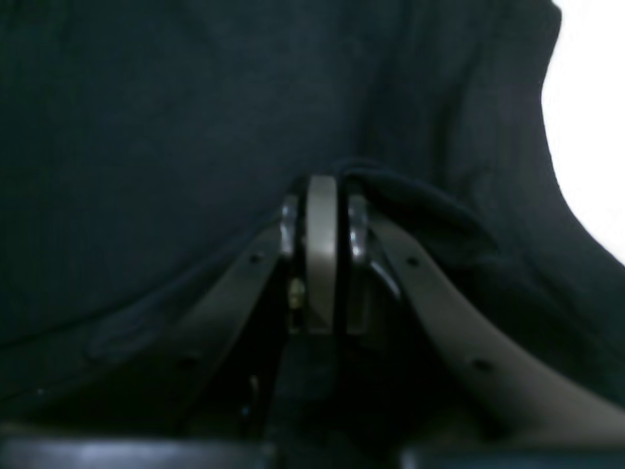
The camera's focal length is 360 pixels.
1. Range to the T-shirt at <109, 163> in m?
roughly 0.19 m
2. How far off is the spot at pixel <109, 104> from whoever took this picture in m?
roughly 0.19 m
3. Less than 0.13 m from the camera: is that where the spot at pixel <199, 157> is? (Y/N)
N
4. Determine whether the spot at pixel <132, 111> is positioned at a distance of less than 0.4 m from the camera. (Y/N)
Y
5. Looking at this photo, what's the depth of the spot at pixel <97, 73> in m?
roughly 0.19 m
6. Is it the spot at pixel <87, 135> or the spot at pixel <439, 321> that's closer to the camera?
the spot at pixel <439, 321>
